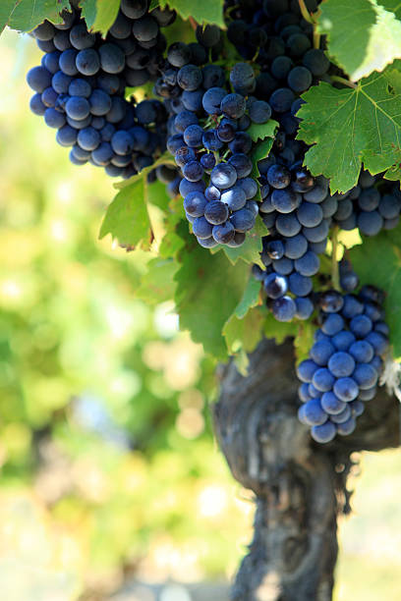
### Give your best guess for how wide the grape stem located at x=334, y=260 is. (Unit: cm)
0.3 centimetres

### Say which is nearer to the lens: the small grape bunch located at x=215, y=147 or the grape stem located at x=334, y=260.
the small grape bunch

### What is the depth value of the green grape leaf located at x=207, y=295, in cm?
65.4 centimetres

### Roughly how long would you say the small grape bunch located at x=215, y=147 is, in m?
0.105 metres

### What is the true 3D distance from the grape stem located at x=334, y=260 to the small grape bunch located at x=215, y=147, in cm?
15.0 centimetres

